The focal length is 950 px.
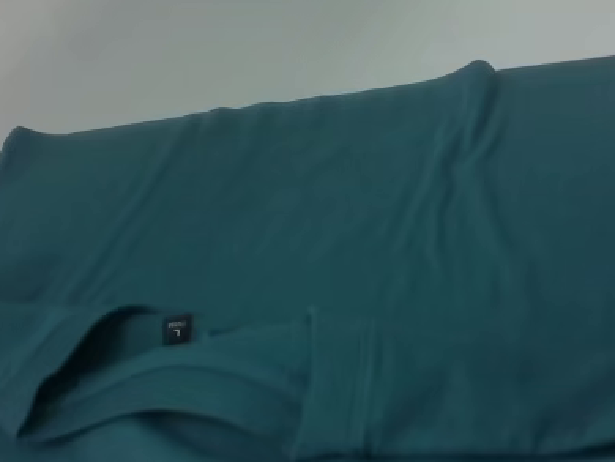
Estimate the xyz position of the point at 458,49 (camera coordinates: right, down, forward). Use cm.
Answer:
(9.6, -11.5, 61.2)

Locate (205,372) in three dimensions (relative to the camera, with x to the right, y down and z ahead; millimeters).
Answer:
(-47, 66, 443)

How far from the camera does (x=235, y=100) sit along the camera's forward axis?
0.671 meters

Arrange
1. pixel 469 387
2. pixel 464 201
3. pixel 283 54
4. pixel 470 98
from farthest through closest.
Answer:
pixel 283 54 → pixel 470 98 → pixel 464 201 → pixel 469 387

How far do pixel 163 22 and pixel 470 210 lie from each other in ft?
1.518

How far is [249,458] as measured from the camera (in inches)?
15.35

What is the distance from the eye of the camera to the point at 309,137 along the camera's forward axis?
0.591 metres

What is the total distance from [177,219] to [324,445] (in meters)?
0.226

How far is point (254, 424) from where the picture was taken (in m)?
0.404

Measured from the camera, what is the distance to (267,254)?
507mm

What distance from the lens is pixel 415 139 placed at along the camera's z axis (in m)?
0.543

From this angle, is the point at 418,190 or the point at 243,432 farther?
the point at 418,190

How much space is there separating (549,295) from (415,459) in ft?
0.320

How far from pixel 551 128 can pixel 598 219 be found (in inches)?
3.37

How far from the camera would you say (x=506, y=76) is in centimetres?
56.2

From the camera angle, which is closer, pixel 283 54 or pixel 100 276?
pixel 100 276

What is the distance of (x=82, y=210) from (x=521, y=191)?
0.966ft

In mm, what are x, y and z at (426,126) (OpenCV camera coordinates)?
(68, -60, 549)

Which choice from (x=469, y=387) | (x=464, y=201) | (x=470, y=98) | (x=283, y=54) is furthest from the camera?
(x=283, y=54)

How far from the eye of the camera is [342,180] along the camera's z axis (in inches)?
21.17

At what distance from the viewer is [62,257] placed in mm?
584

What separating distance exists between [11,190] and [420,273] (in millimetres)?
356

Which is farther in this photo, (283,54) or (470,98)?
(283,54)
